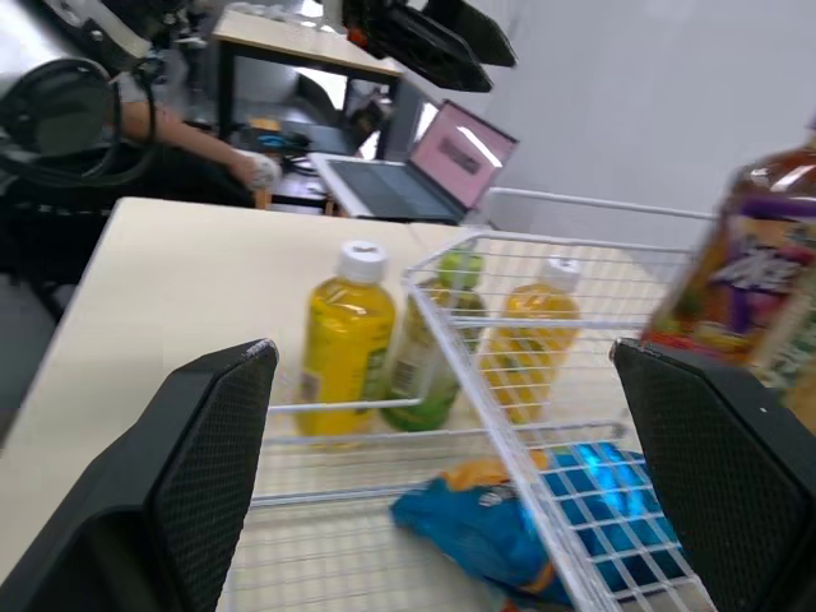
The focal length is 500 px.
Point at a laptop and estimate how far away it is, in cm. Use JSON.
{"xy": [421, 166], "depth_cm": 129.7}
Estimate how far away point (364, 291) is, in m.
0.351
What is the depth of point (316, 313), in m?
0.353
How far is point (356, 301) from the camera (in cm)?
34.8
